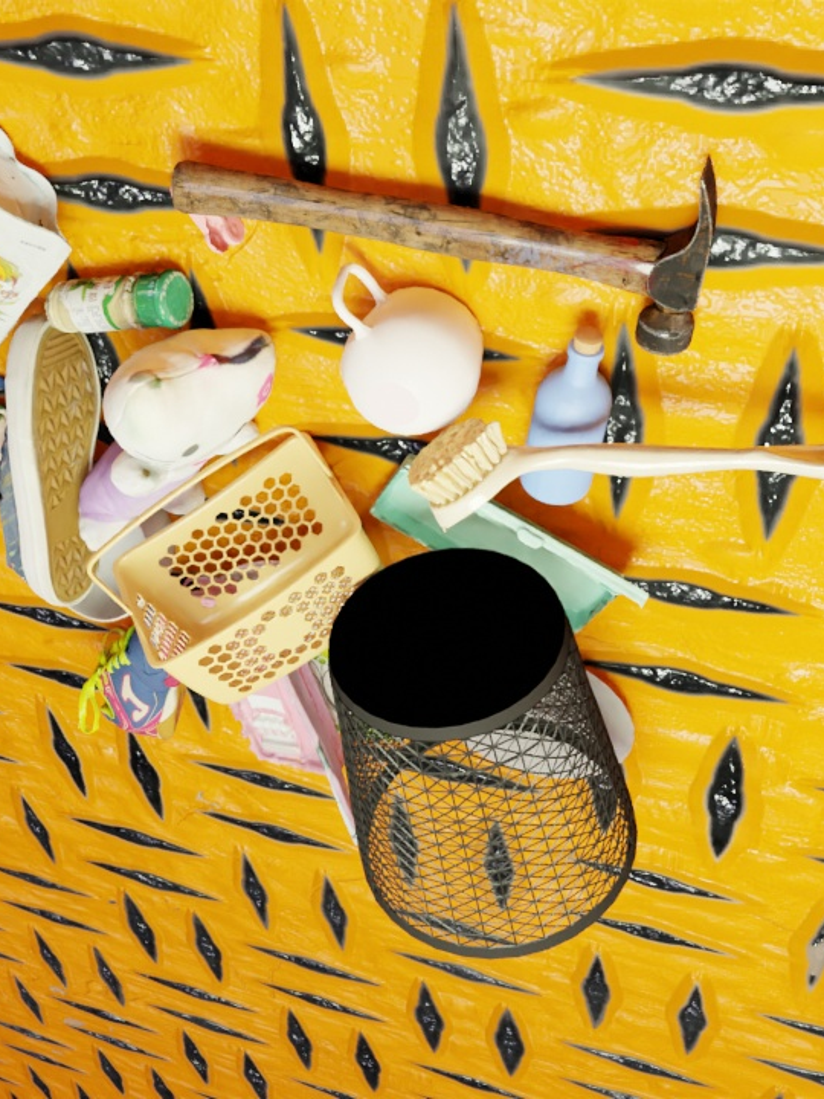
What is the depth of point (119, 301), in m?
0.98
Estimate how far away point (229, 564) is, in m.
0.96
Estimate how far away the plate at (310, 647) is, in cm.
120.3
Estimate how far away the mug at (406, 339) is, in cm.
90.6
